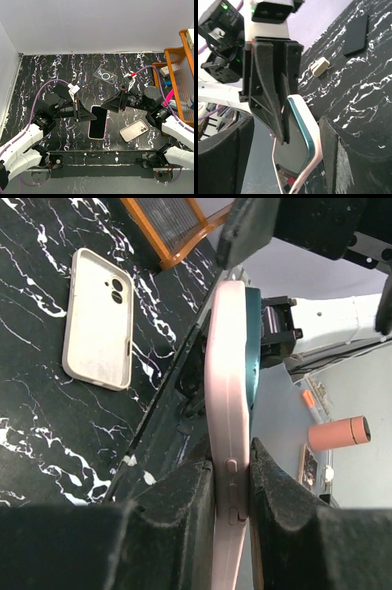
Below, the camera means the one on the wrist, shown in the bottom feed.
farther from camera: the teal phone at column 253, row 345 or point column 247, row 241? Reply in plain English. Of the teal phone at column 253, row 345 and point column 247, row 241, the one farther from the camera is point column 247, row 241.
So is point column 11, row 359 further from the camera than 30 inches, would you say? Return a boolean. False
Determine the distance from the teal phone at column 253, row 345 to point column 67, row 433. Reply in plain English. The teal phone at column 253, row 345 and point column 67, row 433 sit about 27.4 centimetres from each other.
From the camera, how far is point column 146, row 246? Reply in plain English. Seen from the camera, point column 146, row 246 lies at a depth of 50.6 centimetres.
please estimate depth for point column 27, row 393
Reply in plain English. From the lens, point column 27, row 393 is about 31.9 centimetres away.
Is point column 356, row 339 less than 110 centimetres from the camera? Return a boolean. True
